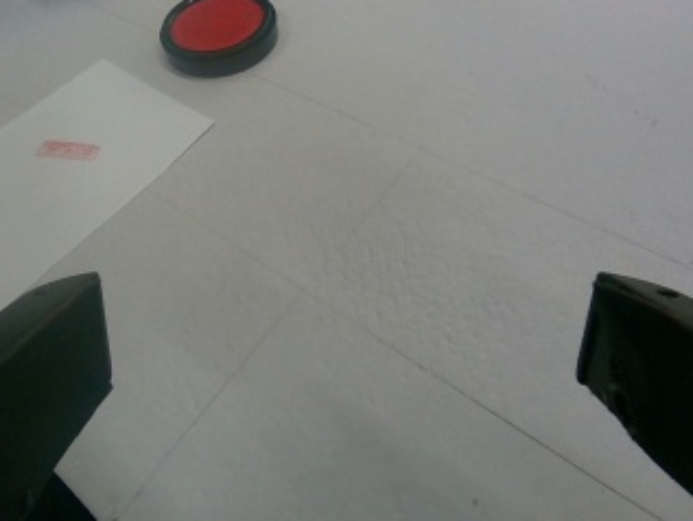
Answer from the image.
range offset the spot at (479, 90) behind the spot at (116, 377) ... 73 mm.
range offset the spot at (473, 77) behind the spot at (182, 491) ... 99 mm.
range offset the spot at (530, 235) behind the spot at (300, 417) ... 36 mm.
